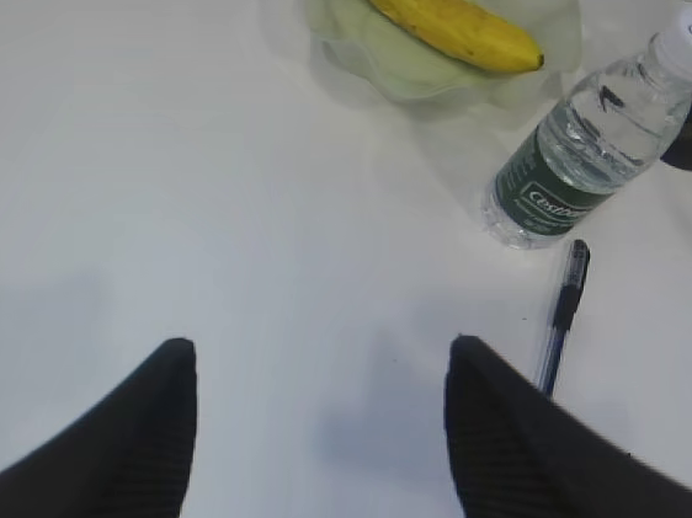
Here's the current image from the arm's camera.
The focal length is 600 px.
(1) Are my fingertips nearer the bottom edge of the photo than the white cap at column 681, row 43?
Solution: Yes.
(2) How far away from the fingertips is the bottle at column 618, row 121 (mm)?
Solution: About 251 mm from the bottle at column 618, row 121.
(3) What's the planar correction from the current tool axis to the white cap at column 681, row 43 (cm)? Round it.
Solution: It's 16 cm right and 5 cm up in the gripper's frame.
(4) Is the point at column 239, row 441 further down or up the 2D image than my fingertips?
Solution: In the 2D image, the point at column 239, row 441 appears further down.
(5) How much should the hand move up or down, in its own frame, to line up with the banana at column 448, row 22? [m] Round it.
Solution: In the end effector's frame, the vertical correction needed to align with the banana at column 448, row 22 is 0.05 m up.
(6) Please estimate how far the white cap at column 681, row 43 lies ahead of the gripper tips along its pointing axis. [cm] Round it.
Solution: 18 cm.
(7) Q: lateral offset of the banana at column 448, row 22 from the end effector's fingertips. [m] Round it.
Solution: Probably 0.10 m right.
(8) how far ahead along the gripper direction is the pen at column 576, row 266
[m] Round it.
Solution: 0.27 m along the approach axis.
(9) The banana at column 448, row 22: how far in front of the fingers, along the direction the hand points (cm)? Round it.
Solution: 38 cm forward.
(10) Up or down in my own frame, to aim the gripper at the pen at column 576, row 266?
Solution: In the gripper's own frame, pointing straight at the pen at column 576, row 266 requires the gripper to move down.
